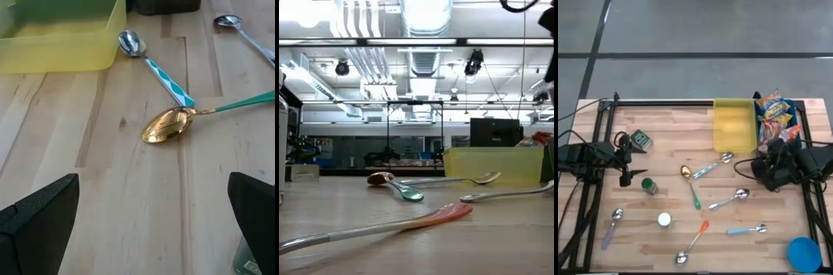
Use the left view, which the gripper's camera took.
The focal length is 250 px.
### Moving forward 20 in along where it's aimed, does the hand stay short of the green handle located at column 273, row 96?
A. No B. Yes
A

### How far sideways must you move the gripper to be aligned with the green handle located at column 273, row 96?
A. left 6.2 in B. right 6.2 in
B

